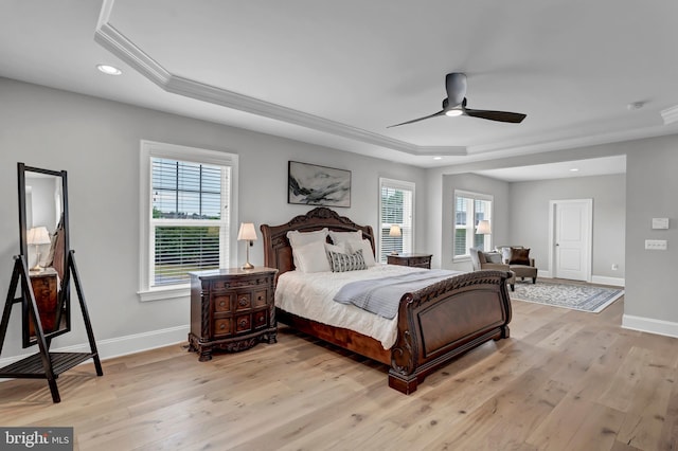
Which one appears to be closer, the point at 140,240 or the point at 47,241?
the point at 47,241

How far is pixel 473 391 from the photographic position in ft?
9.10

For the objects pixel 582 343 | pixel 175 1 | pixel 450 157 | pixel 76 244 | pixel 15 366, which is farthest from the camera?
pixel 450 157

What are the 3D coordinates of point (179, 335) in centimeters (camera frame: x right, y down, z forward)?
(-174, 120, 380)

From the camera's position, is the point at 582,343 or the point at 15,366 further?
the point at 582,343

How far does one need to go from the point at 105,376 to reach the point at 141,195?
169cm

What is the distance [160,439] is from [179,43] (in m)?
2.64

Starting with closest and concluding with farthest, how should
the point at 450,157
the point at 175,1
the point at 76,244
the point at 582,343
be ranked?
the point at 175,1, the point at 76,244, the point at 582,343, the point at 450,157

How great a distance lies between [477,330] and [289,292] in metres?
2.05

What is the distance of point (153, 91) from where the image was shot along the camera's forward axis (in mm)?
3145

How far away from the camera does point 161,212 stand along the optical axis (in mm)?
3729

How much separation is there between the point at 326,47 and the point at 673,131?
4.43m

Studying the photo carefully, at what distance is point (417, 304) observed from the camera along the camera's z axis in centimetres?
282

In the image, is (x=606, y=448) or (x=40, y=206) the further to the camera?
(x=40, y=206)

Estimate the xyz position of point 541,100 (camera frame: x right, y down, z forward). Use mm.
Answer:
(2069, -1280, 3555)

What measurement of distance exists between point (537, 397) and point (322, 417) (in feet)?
5.47

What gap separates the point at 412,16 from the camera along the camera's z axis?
217 centimetres

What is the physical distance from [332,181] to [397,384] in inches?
125

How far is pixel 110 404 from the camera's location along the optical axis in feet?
8.20

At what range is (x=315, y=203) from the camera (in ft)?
16.5

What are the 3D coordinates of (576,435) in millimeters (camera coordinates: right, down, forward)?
(1499, 1325, 2197)

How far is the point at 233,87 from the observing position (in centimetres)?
332

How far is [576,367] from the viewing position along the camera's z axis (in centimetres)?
324
